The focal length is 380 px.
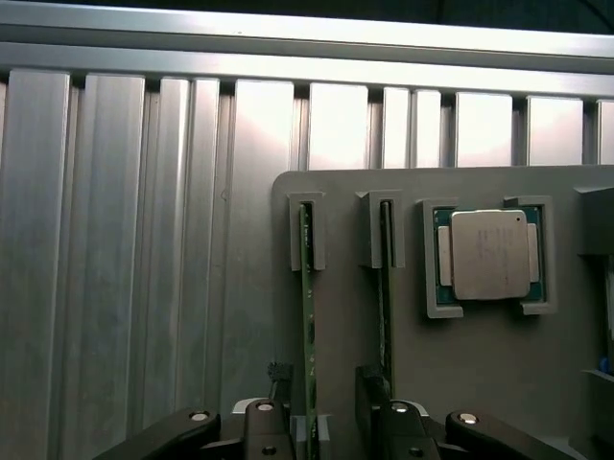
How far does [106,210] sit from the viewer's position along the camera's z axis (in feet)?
0.650

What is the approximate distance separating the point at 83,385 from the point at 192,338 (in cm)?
6.1

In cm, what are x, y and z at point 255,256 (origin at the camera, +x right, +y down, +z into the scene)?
(-2.6, 1.1, 19.7)

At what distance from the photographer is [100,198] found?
19.8 centimetres

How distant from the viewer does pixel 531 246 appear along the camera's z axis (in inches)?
7.13

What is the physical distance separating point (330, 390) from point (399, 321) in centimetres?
4.9

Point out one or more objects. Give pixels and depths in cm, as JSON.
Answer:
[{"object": "table", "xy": [116, 268], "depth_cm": 19.7}, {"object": "gray holder", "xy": [480, 374], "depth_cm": 19.1}, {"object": "ram", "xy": [309, 306], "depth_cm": 17.6}]

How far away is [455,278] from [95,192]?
0.618 ft

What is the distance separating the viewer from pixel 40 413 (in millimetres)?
193

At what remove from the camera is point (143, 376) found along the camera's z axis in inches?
7.71

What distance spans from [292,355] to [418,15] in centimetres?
117.8

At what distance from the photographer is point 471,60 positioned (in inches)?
8.15

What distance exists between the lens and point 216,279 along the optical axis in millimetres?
198

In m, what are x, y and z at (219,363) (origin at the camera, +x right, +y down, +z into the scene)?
(-0.045, 0.067, 0.196)

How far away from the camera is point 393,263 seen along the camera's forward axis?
0.170m

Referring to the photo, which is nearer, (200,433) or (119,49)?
(200,433)

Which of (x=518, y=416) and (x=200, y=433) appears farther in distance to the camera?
(x=518, y=416)

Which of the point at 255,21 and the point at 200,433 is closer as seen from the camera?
the point at 200,433
